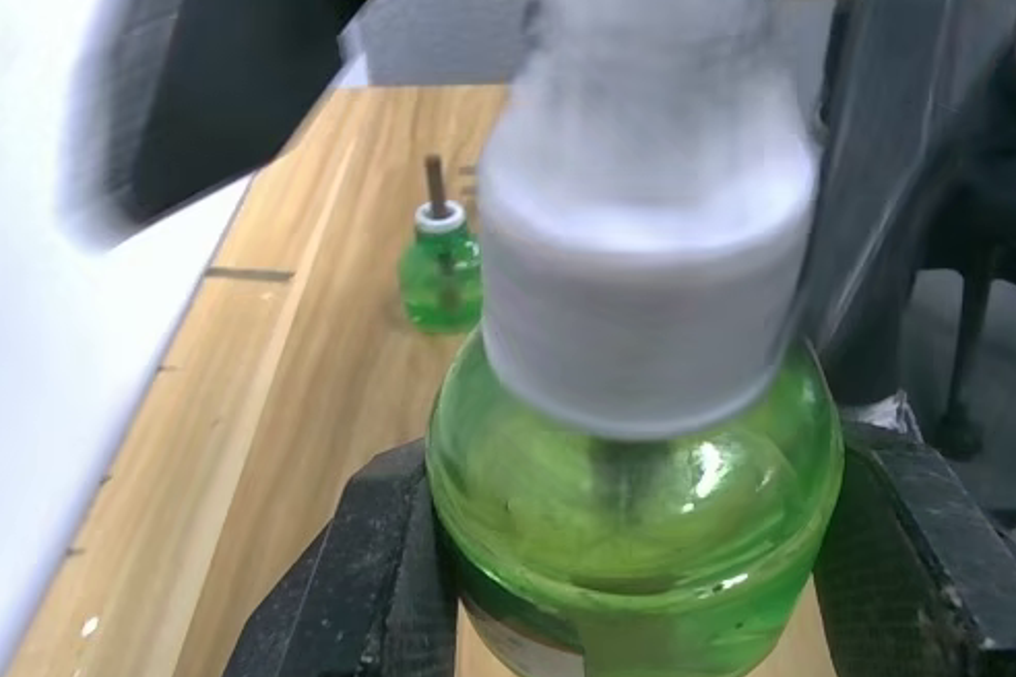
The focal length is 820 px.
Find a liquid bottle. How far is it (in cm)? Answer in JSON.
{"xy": [637, 440], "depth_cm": 6.4}
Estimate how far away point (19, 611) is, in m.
0.28
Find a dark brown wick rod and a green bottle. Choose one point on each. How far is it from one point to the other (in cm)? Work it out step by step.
Dark brown wick rod: at (438, 211), depth ≈ 35.5 cm
Green bottle: at (637, 572), depth ≈ 6.9 cm
Gap in the image plane ≈ 11.3 cm
Depth gap = 35.5 − 6.9 = 28.6 cm
Total distance = √(gap in the image plane² + depth gap²) = √(11.3² + 28.6²) = 30.8 cm
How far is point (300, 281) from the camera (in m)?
0.41
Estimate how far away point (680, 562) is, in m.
0.07
